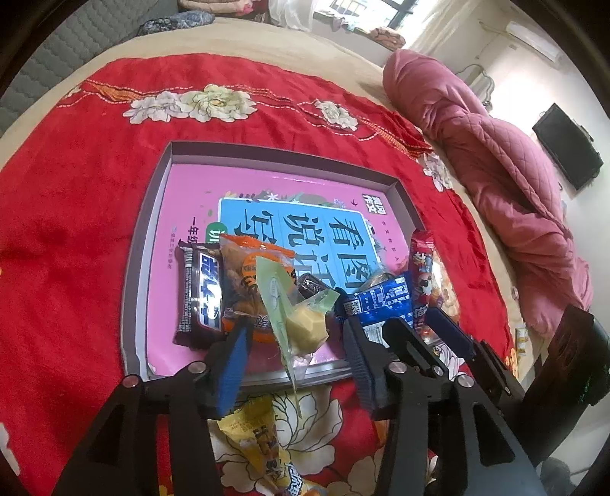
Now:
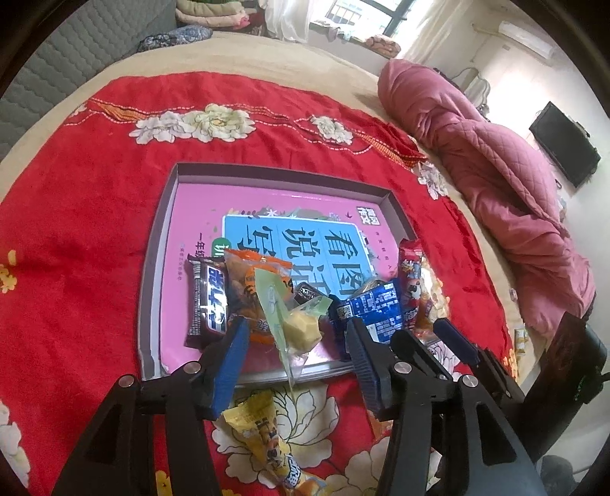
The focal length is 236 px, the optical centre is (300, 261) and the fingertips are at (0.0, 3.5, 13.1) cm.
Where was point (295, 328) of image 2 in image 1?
[300, 326]
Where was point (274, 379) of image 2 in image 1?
[274, 382]
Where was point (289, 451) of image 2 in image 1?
[290, 460]
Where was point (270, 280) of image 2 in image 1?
[273, 270]
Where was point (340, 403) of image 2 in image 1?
[344, 407]
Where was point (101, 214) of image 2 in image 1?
[89, 197]
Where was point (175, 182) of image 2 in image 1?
[169, 163]
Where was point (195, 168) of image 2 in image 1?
[190, 147]
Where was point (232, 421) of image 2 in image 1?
[227, 429]
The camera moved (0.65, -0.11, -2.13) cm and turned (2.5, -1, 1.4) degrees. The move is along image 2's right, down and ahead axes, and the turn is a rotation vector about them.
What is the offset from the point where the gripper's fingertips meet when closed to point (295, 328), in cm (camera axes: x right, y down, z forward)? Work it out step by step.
Same point in image 1: (300, 326)
Lens distortion: small
Without the rotation = (300, 326) rotated by (-2.5, 1, -1.4) degrees = (306, 337)
Parallax in x = 306 - 295 = 11 px
Pixels from centre = 306 - 300 = 6 px
Depth = (focal length * move right - pixels from centre * move ahead) / parallax = (236 * 0.65 - 6 * (-2.13)) / 11 = (153.4 - (-12.78)) / 11 = 166.18 / 11 = 15.1 cm
Right of the camera = (x - centre x) * depth / focal length = (295 - 300) * 15.1 / 236 = -0.3 cm
Down from the camera = (y - centre y) * depth / focal length = (328 - 261) * 15.1 / 236 = 4.3 cm
Offset = (right, down, depth) - fingertips = (-0.3, 4.3, 15.1) - (0.0, 3.5, 13.1) = (-0.3, 0.8, 2.0) cm
Would closing now pinch that exact spot? no
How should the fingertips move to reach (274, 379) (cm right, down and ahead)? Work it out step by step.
Same point in image 1: (274, 382)
Lens distortion: large, but it has little effect on this depth
Without the rotation = (274, 382) rotated by (-2.5, 1, -1.4) degrees = (281, 396)
Parallax in y = 396 - 379 = 17 px
Pixels from centre = 396 - 261 = 135 px
Depth = (focal length * move down - pixels from centre * move ahead) / parallax = (236 * (-0.11) - 135 * (-2.13)) / 17 = (-25.96 - (-287.55)) / 17 = 261.59 / 17 = 15.4 cm
Right of the camera: about -1.9 cm
Down from the camera: about 8.5 cm
Offset = (right, down, depth) - fingertips = (-1.9, 8.5, 15.4) - (0.0, 3.5, 13.1) = (-1.9, 5.0, 2.3) cm
Would closing now pinch that exact spot? no
